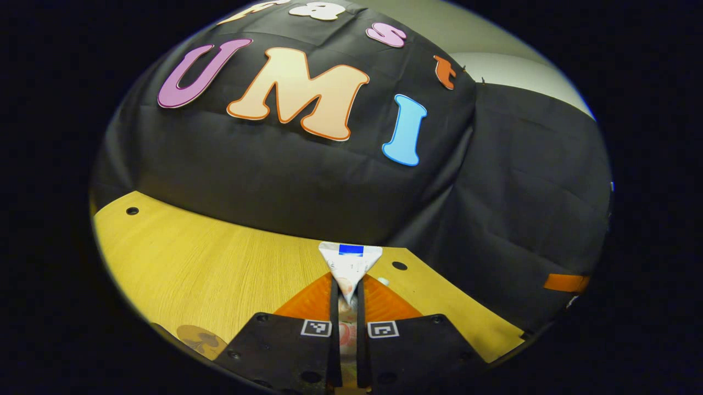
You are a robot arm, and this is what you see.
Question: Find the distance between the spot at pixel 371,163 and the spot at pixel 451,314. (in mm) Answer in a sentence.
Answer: The distance separating the spot at pixel 371,163 and the spot at pixel 451,314 is roughly 507 millimetres.

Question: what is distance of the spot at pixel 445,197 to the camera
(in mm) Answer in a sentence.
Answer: The z-distance from the camera to the spot at pixel 445,197 is 641 millimetres.

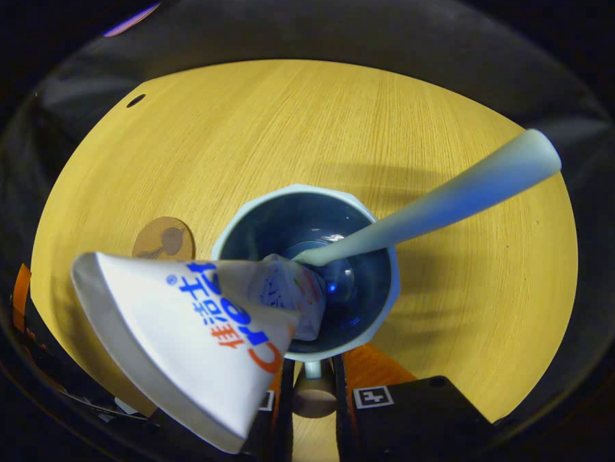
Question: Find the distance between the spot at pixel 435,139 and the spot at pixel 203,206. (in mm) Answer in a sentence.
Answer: The distance separating the spot at pixel 435,139 and the spot at pixel 203,206 is roughly 285 millimetres.

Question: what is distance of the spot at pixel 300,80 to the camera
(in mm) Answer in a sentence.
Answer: The z-distance from the camera to the spot at pixel 300,80 is 268 millimetres.

